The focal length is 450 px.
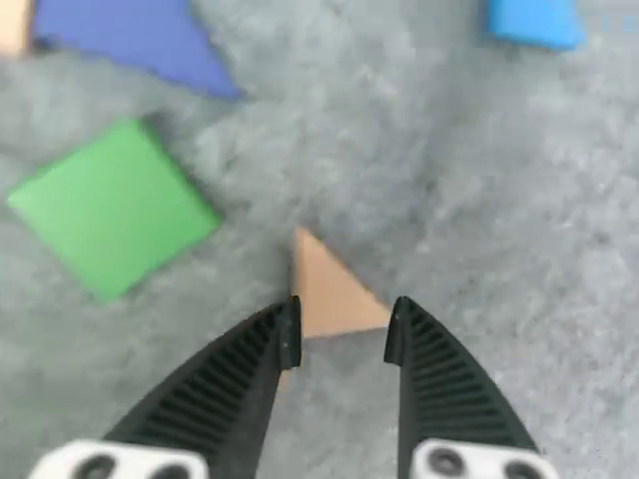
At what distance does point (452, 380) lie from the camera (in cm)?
9.5

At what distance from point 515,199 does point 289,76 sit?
91 millimetres

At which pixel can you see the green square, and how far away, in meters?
[111,206], 0.116 meters

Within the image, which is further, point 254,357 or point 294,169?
point 294,169

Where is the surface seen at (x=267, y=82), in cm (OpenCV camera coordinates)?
(-1.3, -4.3, 12.9)

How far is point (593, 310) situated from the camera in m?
0.19

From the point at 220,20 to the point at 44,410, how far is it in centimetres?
12.0

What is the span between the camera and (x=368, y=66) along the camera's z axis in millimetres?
136

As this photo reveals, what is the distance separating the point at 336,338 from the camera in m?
0.15

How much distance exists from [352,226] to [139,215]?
65 millimetres

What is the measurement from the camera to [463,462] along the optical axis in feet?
0.24

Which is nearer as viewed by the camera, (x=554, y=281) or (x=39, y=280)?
(x=39, y=280)

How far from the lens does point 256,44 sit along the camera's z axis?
126 mm

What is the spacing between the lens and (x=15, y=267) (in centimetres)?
12.0

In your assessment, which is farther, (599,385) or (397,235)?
(599,385)

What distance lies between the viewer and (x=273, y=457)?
15.7 cm

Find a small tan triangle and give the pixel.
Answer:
(325, 289)

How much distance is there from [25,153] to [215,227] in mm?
51

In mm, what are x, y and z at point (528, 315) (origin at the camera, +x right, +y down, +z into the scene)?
(83, 32, 176)
